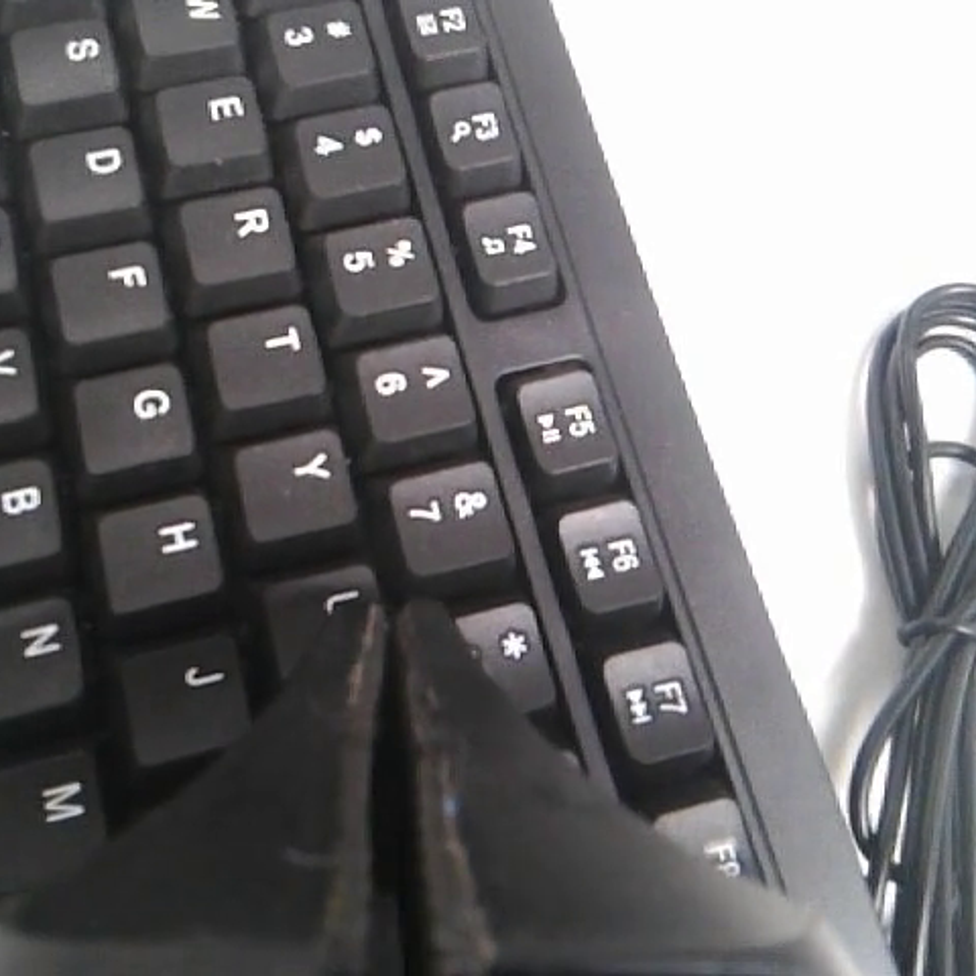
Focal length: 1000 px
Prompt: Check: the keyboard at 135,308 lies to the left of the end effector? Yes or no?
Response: Yes

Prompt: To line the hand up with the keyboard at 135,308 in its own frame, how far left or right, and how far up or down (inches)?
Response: 1.4 in left / 1.7 in up

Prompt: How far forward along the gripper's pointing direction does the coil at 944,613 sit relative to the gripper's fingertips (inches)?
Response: About 1.2 in

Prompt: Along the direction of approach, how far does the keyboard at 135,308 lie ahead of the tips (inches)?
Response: About 1.5 in

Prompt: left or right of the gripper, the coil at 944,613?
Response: Right

